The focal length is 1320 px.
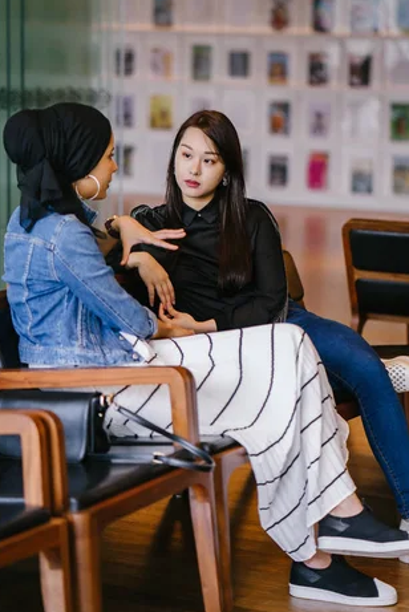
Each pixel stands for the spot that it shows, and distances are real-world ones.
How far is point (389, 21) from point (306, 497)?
8.80 m

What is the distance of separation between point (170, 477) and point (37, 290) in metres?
0.57

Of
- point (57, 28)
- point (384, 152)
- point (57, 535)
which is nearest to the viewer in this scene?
point (57, 535)

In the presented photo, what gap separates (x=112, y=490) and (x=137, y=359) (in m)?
0.56

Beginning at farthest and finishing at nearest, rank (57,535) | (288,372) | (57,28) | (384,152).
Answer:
(384,152)
(57,28)
(288,372)
(57,535)

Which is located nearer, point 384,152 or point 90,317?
point 90,317

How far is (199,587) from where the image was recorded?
3345 mm

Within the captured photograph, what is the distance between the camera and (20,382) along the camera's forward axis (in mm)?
3087

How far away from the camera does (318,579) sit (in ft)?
10.6

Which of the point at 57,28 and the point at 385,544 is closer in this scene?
the point at 385,544

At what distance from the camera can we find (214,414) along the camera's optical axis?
10.4 feet

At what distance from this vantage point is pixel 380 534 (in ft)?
10.5

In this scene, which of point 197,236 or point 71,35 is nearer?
point 197,236

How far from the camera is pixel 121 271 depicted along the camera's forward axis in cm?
360

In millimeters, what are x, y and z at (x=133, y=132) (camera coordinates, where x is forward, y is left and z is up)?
(12566, 676, 1653)

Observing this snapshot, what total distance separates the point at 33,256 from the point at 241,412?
611 mm

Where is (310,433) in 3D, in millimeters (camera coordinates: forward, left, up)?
(3127, -249, -300)

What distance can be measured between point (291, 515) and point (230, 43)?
929cm

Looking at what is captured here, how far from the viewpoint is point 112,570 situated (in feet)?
11.4

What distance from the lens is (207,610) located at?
9.81 feet

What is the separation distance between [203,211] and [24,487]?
4.24ft

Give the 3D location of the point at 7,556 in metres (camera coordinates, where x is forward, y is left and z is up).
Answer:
(2.43, 0.36, -0.46)

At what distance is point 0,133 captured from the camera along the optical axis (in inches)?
239
